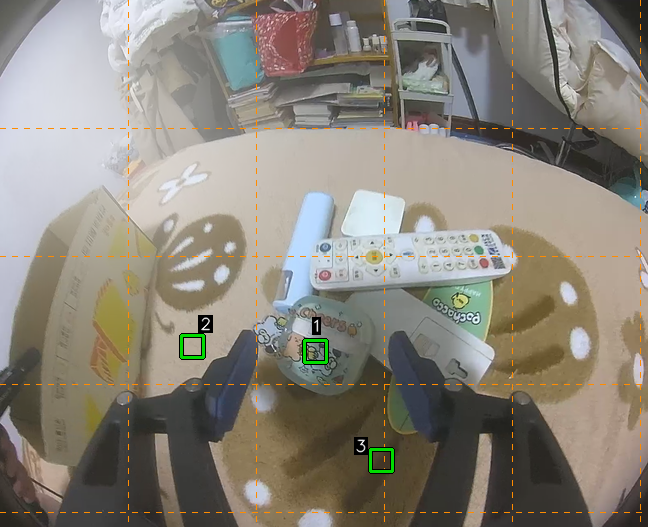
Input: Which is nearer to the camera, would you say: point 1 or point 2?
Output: Point 1
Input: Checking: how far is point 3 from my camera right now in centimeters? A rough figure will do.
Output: 12 cm
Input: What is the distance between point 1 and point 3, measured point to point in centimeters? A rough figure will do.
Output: 9 cm
